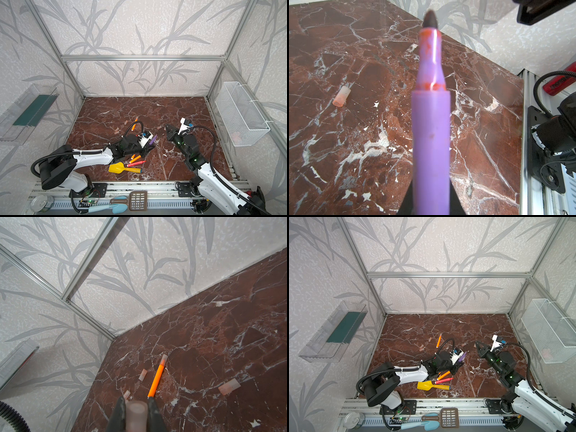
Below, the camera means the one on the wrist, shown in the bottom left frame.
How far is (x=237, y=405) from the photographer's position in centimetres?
26.6

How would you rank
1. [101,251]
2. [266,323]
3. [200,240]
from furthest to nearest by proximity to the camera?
[101,251] > [200,240] > [266,323]

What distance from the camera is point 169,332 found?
53.4cm

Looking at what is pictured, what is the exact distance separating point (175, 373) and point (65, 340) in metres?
0.660

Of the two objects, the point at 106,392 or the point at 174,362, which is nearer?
the point at 174,362

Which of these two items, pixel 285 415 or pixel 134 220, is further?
pixel 134 220

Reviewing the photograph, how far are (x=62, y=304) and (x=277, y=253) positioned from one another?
3.143 feet

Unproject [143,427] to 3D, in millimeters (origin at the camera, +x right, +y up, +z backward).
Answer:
(0, -46, -68)

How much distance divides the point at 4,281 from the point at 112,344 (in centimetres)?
64.0

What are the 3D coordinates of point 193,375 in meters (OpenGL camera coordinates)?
(0.122, -0.118, -0.361)

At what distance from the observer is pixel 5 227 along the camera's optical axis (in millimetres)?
600

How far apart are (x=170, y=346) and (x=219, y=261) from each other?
0.318 metres

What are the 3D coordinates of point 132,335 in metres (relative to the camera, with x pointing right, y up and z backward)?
(-0.061, -0.053, -0.758)

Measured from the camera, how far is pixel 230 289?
446 millimetres

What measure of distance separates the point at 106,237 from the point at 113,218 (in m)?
0.064

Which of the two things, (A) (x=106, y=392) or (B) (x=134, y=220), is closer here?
(B) (x=134, y=220)

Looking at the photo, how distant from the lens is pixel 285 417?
21.9cm

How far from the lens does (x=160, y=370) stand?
1.433 ft

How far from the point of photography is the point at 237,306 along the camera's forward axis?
1.277ft

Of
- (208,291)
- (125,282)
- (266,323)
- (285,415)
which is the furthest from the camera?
(125,282)

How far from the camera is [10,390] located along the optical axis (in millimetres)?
572

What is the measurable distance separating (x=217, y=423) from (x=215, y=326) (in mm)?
219

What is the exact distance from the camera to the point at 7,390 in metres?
0.566
